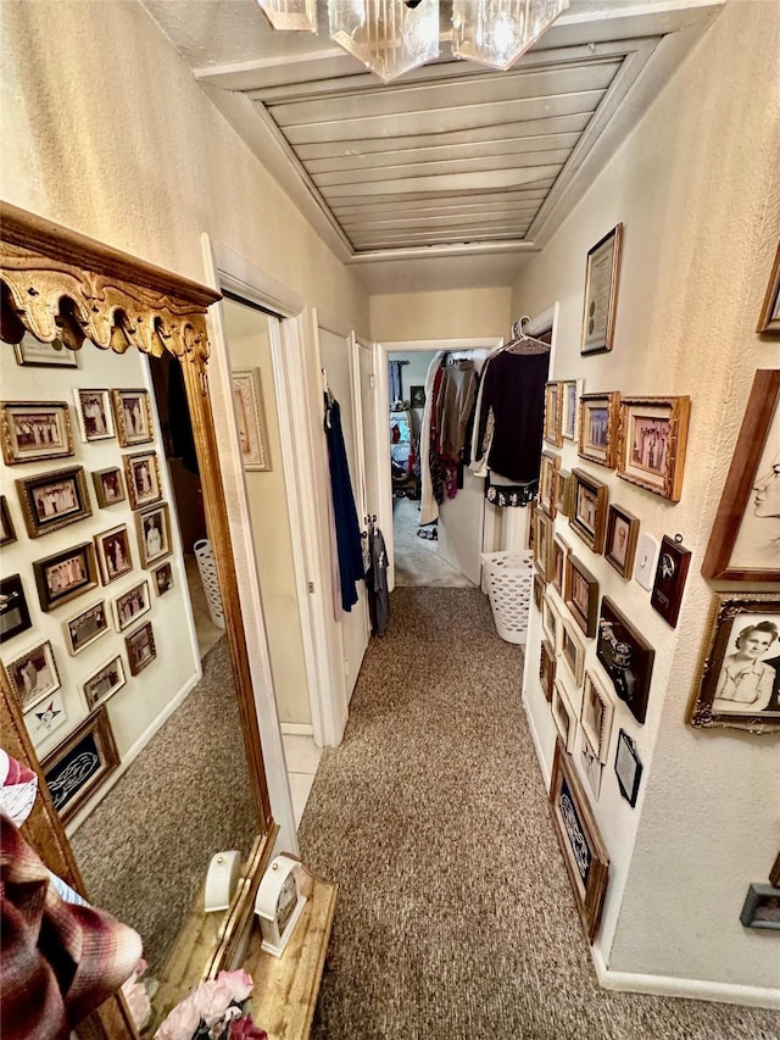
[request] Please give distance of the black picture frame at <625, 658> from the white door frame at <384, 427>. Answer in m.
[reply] Approximately 2.33 m
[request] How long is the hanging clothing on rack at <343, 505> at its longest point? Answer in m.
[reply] Approximately 1.05 m
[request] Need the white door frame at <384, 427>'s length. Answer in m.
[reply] Approximately 1.72 m
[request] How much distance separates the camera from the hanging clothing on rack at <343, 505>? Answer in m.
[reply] Approximately 2.37 m
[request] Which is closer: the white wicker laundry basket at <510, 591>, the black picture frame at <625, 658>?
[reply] The black picture frame
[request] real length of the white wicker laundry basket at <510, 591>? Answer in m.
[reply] Approximately 0.55 m
